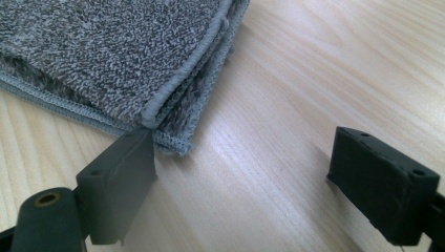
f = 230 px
Question: Is the separation between pixel <66, 148> and the camera under 20 centimetres?
[a] Yes
[b] No
Answer: [a] Yes

Question: Using depth, how far is pixel <289, 51> from the cloth located at <115, 58>?
[a] 16.9 centimetres
[b] 9.7 centimetres
Answer: [b] 9.7 centimetres

Question: In this picture, how far from the camera is the cloth located at <115, 58>?
[a] 2.8 centimetres
[b] 5.4 centimetres
[c] 1.4 centimetres
[d] 10.7 centimetres
Answer: [d] 10.7 centimetres

